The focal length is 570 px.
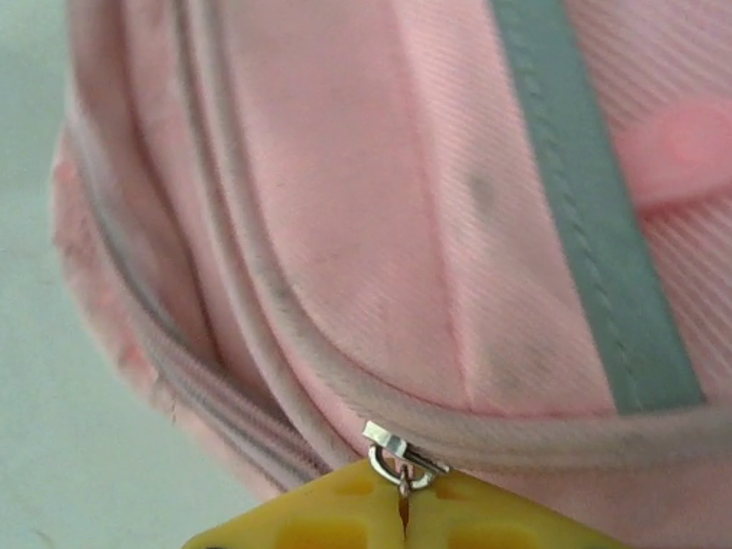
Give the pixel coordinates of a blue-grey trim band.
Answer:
(576, 227)

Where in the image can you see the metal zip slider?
(400, 448)

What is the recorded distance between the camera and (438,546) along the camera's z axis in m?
0.065

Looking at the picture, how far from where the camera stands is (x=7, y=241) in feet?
0.898

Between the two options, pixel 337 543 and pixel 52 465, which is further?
pixel 52 465

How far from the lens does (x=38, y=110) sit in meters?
0.279

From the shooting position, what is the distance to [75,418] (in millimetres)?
245

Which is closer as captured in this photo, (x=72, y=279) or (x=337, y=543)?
(x=337, y=543)

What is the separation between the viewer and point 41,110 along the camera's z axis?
278mm

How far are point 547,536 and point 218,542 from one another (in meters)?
0.039

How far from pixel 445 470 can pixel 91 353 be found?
0.679ft

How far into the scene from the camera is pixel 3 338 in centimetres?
26.6

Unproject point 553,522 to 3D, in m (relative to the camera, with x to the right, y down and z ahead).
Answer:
(0.023, 0.031, 0.069)

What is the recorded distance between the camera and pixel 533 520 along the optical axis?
0.228ft

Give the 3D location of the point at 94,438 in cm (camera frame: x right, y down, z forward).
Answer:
(-11.2, 6.8, 23.9)

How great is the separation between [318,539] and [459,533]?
18 millimetres

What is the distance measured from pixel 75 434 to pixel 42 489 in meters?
0.028

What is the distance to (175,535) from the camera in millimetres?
219
